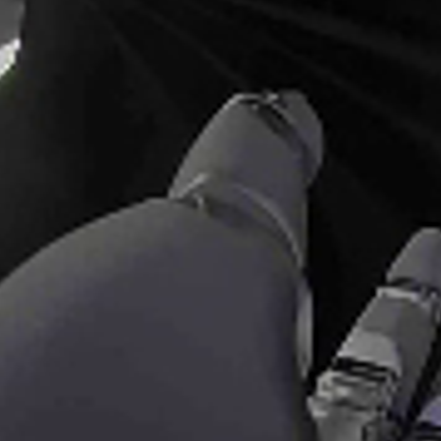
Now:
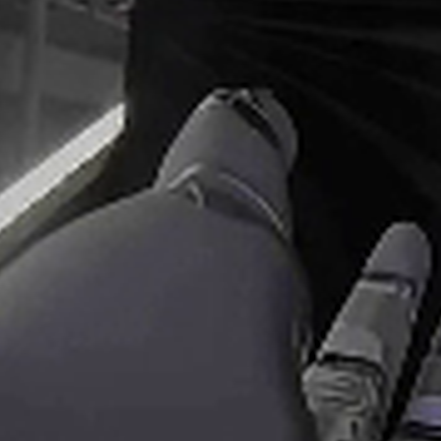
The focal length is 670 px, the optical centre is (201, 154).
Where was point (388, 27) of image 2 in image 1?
[276, 0]
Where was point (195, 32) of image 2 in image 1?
out of view
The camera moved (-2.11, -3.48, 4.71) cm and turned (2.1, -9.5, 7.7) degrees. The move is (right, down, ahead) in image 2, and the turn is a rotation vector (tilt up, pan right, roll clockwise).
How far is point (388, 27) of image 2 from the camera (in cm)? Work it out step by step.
Same point in image 1: (276, 0)
Lens distortion: too large to triangulate
Depth ≈ 113.6 cm
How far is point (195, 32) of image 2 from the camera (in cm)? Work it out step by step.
Same point in image 1: out of view, so can't triangulate
Depth ≈ 142.8 cm
